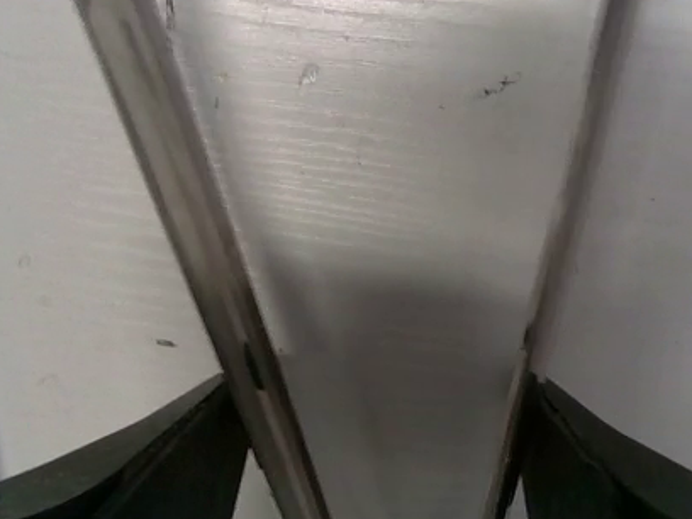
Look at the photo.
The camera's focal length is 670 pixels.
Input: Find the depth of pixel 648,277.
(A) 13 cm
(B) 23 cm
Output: A
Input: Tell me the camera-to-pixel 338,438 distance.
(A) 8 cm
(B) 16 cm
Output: B
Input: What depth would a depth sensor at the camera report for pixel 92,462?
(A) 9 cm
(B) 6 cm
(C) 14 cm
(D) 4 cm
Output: A
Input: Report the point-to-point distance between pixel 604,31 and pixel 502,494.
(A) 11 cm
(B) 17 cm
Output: A
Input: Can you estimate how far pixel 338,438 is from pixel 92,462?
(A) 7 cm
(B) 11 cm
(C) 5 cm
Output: A
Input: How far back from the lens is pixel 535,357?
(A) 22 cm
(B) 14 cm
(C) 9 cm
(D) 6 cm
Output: B
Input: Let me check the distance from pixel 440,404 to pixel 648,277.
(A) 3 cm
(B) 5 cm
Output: B
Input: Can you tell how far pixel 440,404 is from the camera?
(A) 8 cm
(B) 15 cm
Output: B
